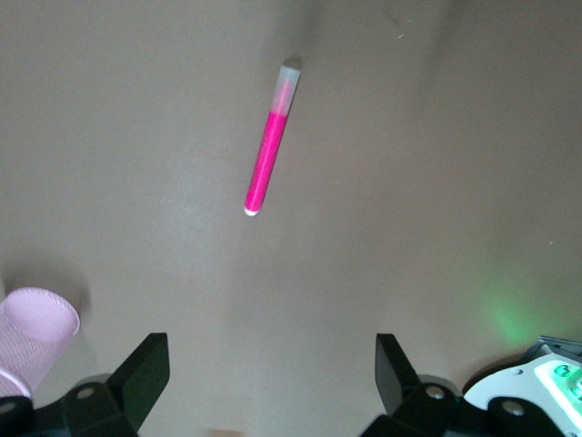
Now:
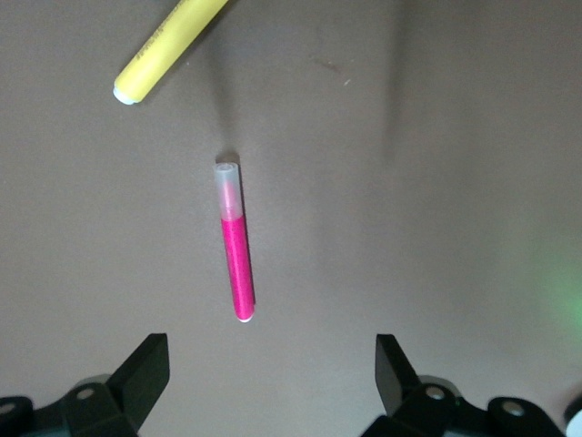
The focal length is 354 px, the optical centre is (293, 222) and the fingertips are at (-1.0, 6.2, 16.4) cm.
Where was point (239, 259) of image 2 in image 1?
[270, 152]
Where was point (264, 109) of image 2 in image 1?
[335, 37]
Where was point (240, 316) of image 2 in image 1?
[249, 207]
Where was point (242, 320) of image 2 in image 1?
[249, 212]
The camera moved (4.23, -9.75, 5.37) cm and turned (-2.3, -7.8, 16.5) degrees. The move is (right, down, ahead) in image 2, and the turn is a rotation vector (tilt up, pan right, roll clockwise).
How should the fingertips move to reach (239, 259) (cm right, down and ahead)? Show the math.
In image 1: (270, 152)
Lens distortion: small
Corrected for the turn = (270, 152) rotated by (2.3, 7.8, -16.5) degrees = (297, 140)
Disparity in y = 140 - 259 = -119 px
Pixels from centre = 140 - 222 = -82 px
Depth = (focal length * move down - pixels from centre * move ahead) / disparity = (354 * (-9.75) - (-82) * 5.37) / (-119) = (-3451.5 - (-440.34)) / (-119) = -3011.16 / (-119) = 25.3 cm
Right of the camera = (x - centre x) * depth / focal length = (239 - 293) * 25.3 / 354 = -3.9 cm
Down from the camera = (y - centre y) * depth / focal length = (259 - 222) * 25.3 / 354 = 2.6 cm
Offset = (right, down, depth) - fingertips = (-3.9, 2.6, 25.3) - (-1.0, 6.2, 16.4) = (-2.9, -3.6, 8.9) cm
If I closed now, would that point be between the fingertips? no
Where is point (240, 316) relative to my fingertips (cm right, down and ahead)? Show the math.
In image 1: (249, 207)
Lens distortion: small
Corrected for the turn = (249, 207) rotated by (2.3, 7.8, -16.5) degrees = (292, 199)
Disparity in y = 199 - 316 = -117 px
Pixels from centre = 199 - 222 = -23 px
Depth = (focal length * move down - pixels from centre * move ahead) / disparity = (354 * (-9.75) - (-23) * 5.37) / (-117) = (-3451.5 - (-123.51)) / (-117) = -3327.99 / (-117) = 28.4 cm
Right of the camera = (x - centre x) * depth / focal length = (240 - 293) * 28.4 / 354 = -4.3 cm
Down from the camera = (y - centre y) * depth / focal length = (316 - 222) * 28.4 / 354 = 7.5 cm
Offset = (right, down, depth) - fingertips = (-4.3, 7.5, 28.4) - (-1.0, 6.2, 16.4) = (-3.3, 1.3, 12.0) cm
If I closed now, would that point be between the fingertips? no
